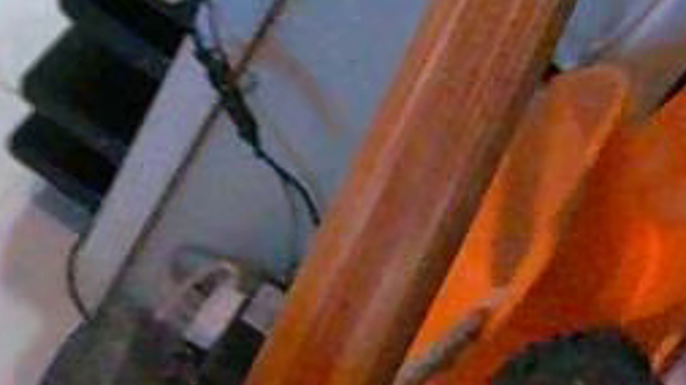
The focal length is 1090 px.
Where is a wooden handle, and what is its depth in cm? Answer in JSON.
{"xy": [492, 85], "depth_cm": 9.7}
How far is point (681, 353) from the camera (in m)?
0.364
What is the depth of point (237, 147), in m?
0.715
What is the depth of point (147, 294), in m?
0.920
